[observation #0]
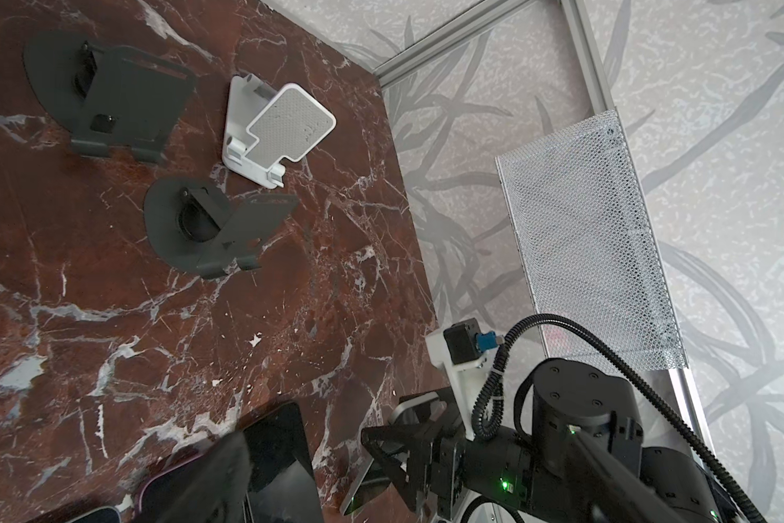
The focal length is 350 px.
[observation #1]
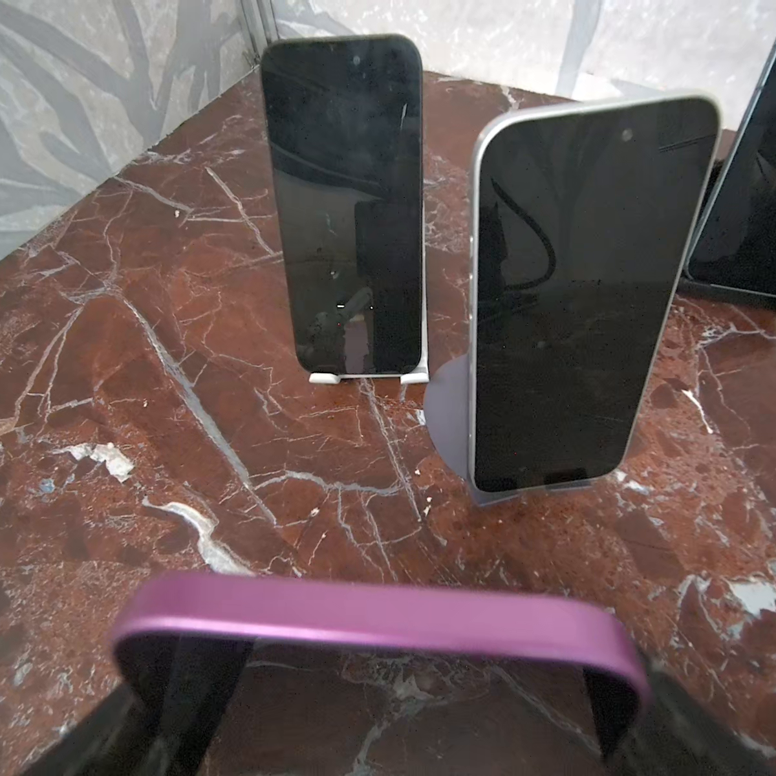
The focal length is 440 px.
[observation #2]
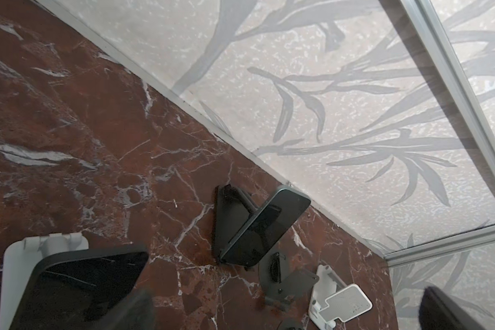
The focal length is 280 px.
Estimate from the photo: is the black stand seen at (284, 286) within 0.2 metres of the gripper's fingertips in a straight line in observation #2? Nope
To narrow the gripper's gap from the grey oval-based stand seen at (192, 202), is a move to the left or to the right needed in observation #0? Left
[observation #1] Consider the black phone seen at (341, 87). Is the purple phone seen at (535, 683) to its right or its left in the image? Right
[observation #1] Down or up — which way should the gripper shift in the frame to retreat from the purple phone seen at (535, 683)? Up
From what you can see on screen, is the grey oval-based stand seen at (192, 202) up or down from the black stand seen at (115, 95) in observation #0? Down
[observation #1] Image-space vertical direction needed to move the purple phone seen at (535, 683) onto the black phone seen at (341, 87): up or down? Up
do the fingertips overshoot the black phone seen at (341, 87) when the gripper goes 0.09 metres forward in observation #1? Nope
